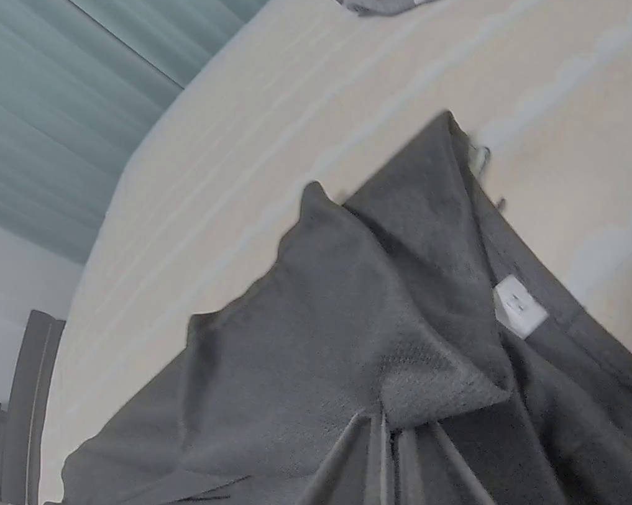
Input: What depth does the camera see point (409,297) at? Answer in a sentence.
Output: Its depth is about 10.6 centimetres.
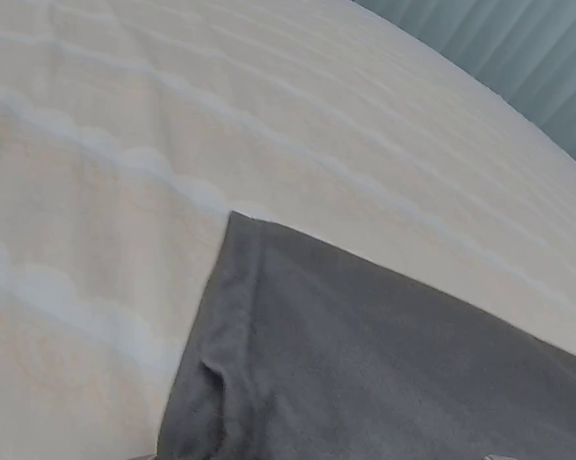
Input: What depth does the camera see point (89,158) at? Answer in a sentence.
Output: Its depth is about 14.7 centimetres.
